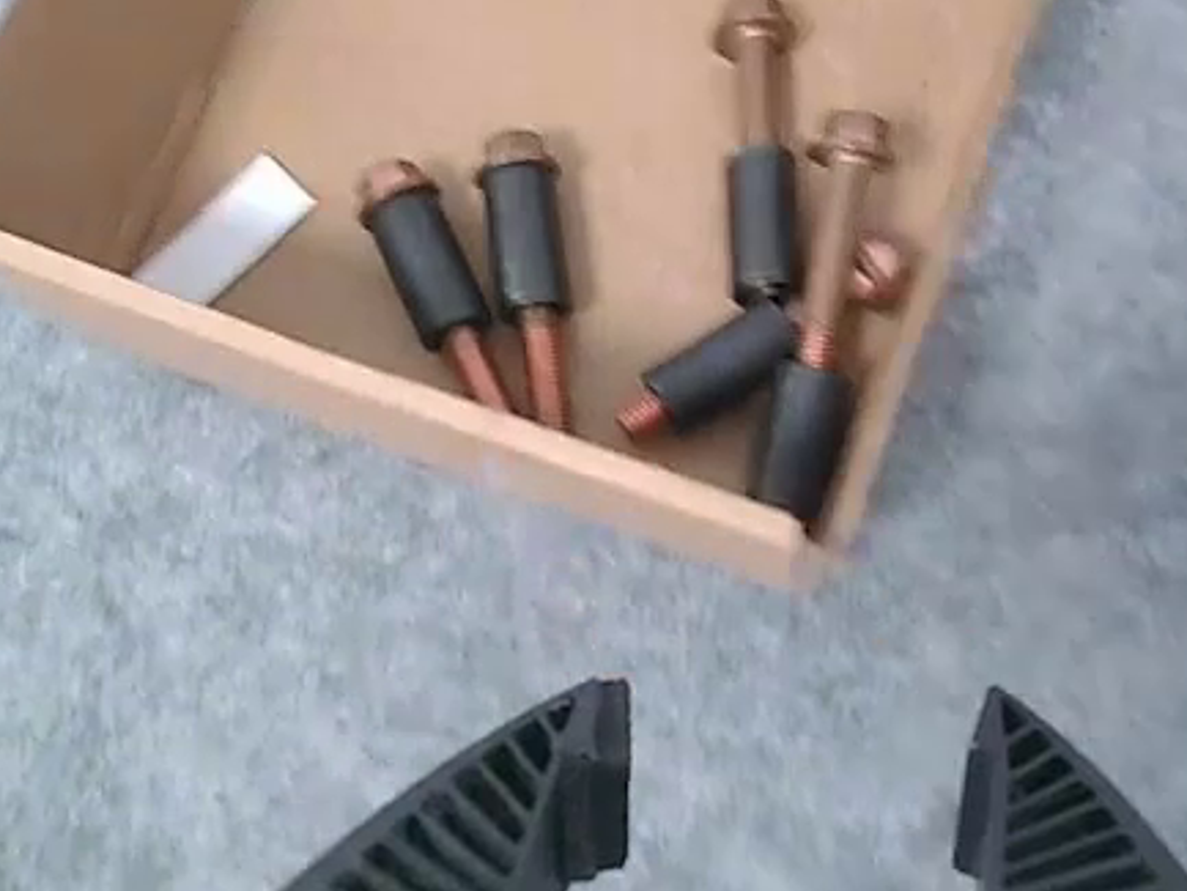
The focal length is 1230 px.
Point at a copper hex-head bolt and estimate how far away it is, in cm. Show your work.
Pixel: (856, 135)
Edges: (798, 348), (864, 113)
Apparent size = sqrt((864 - 798)^2 + (348 - 113)^2) = 244 px
Actual size ≈ 5.6 cm
Distance from the camera = focal length * actual size / apparent size = 1230 * 5.6 / 244 = 28.2 cm
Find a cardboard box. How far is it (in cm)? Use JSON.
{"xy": [333, 17], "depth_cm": 31.7}
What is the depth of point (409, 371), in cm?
29.8
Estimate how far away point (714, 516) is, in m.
0.22
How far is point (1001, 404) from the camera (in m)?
0.29
